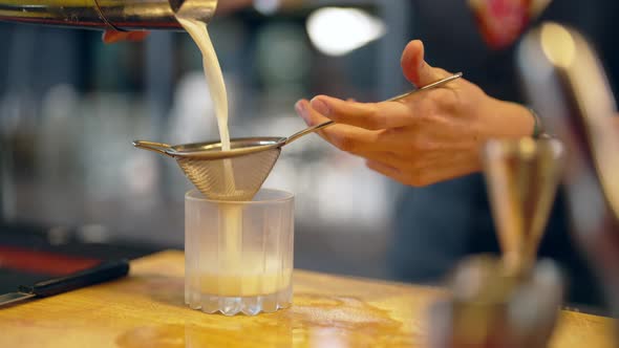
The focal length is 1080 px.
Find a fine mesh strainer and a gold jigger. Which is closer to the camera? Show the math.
Fine mesh strainer: at (237, 160), depth: about 75.8 cm
Gold jigger: at (521, 194), depth: about 56.1 cm
Comparison: 56.1 < 75.8
Closer: gold jigger
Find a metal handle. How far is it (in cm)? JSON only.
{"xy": [390, 100], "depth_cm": 81.4}
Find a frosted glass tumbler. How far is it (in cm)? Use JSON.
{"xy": [238, 253], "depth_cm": 75.8}
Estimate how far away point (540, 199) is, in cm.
56.2
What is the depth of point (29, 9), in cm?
79.7
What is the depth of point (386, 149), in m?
0.847
